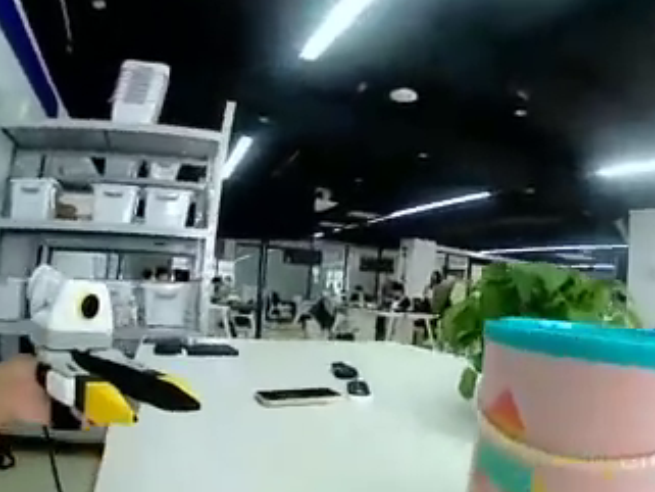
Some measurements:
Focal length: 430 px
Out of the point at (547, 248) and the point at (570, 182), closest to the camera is the point at (570, 182).
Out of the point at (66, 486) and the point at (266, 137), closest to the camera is the point at (66, 486).
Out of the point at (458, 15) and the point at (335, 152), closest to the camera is the point at (458, 15).
